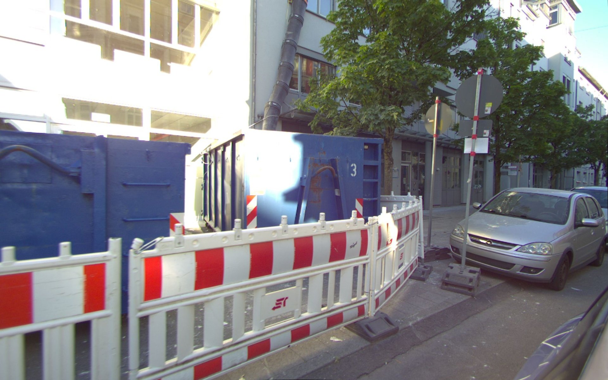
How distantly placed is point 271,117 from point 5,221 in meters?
7.79

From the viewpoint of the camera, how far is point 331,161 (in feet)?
16.2

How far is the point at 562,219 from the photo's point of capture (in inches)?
197

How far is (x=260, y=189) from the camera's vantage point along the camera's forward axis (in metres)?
4.49

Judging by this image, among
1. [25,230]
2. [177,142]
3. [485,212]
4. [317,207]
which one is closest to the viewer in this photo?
[25,230]

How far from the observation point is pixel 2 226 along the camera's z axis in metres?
2.41

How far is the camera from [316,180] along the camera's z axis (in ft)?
15.8

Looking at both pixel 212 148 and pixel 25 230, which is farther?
pixel 212 148

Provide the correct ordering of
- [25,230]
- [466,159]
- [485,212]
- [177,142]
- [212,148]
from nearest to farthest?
[25,230], [485,212], [212,148], [177,142], [466,159]

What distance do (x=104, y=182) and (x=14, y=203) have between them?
0.62m

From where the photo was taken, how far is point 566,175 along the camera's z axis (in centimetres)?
3149

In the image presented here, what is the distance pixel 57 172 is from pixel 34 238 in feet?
1.76

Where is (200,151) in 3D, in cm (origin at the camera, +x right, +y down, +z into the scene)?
(-246, -83, 783)

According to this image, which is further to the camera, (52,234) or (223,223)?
(223,223)

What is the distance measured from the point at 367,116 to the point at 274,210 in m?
3.32

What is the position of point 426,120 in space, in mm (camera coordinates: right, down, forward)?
(2501, -1252, 6221)

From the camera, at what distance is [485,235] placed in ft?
16.6

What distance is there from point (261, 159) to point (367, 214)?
203 cm

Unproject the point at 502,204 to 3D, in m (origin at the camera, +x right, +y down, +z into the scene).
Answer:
(3.77, 0.33, 5.86)

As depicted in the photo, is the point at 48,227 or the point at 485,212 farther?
the point at 485,212

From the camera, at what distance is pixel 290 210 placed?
4685mm

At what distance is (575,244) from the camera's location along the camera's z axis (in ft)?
15.4

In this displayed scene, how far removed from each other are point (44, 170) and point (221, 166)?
12.3 ft
